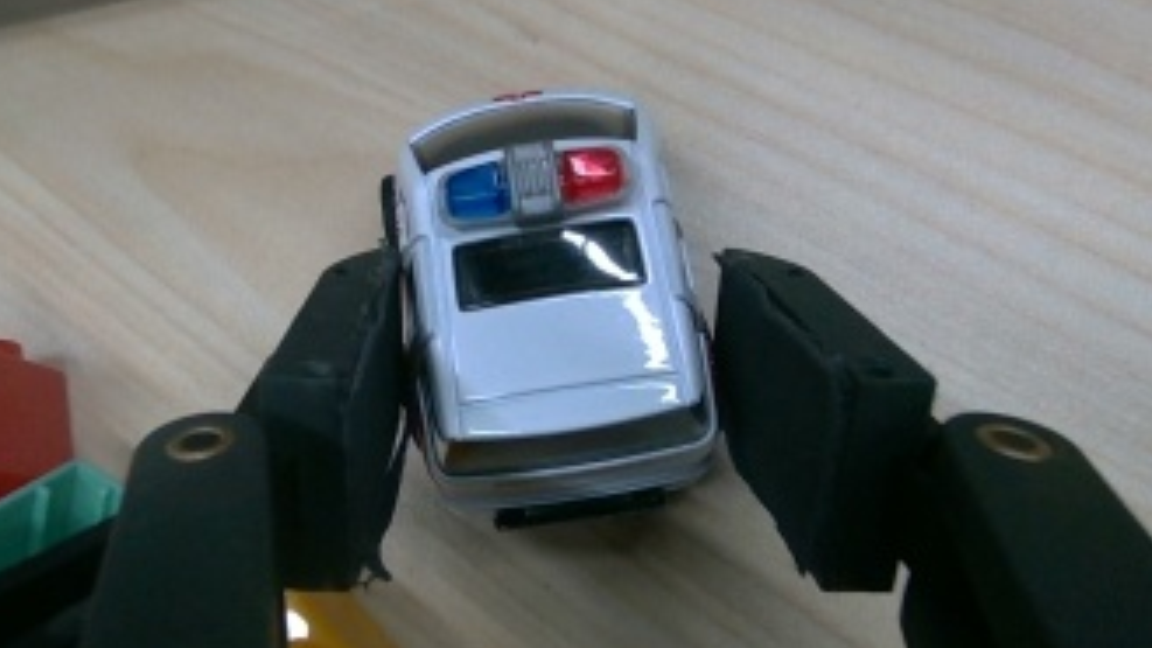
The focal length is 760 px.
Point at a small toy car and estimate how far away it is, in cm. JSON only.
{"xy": [565, 422], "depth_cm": 7.9}
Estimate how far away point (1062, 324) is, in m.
0.116
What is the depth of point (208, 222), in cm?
13.5
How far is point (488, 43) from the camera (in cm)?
14.1
